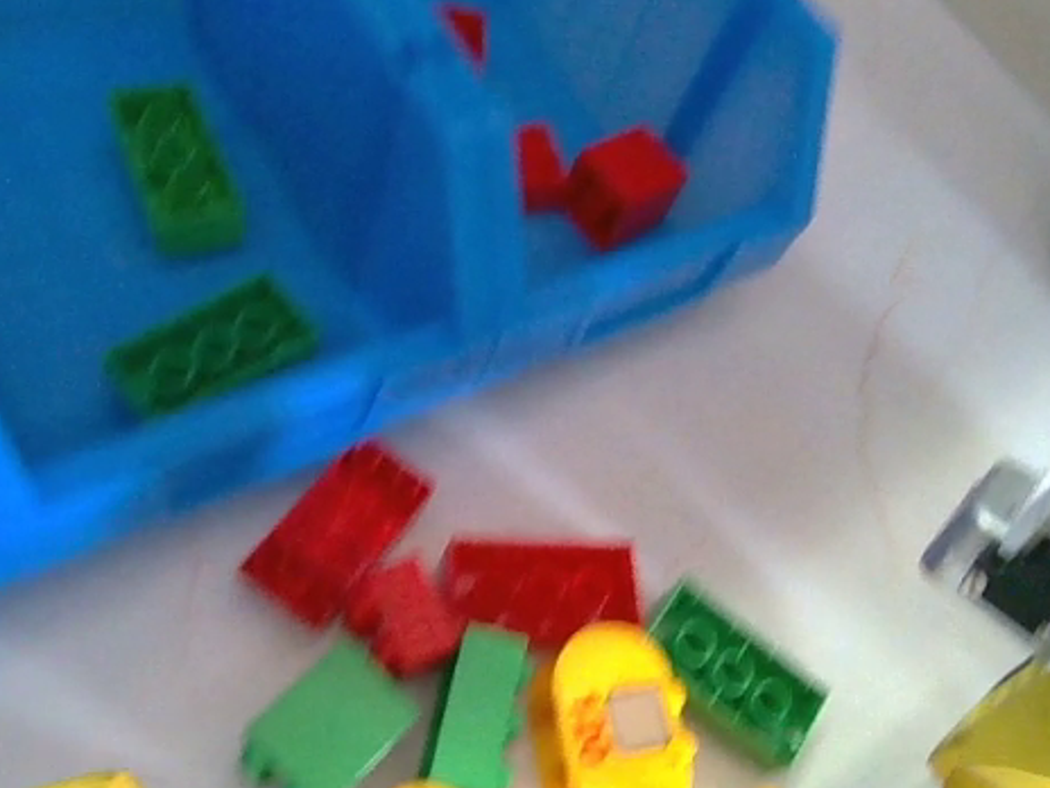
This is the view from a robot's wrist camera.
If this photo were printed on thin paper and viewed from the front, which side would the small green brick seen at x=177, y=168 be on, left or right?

left

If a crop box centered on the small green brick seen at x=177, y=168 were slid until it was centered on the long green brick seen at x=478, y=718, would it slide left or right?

right

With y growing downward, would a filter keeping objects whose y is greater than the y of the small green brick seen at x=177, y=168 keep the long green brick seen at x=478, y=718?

yes

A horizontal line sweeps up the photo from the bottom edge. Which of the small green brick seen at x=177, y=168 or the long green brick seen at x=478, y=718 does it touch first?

the long green brick

